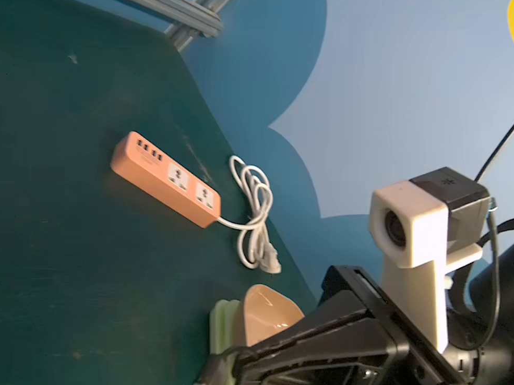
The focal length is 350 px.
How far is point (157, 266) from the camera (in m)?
0.410
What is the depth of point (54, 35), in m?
0.443
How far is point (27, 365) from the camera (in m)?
0.266
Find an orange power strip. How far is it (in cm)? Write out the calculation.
Pixel: (141, 162)
Opposite edges: (117, 146), (216, 218)
Size in pixels = √((216 - 117)² + (218 - 146)²) = 122 px
Actual size ≈ 15.3 cm
Depth = focal length × actual size / size in pixels = 350 × 15.3 / 122 = 43.9 cm
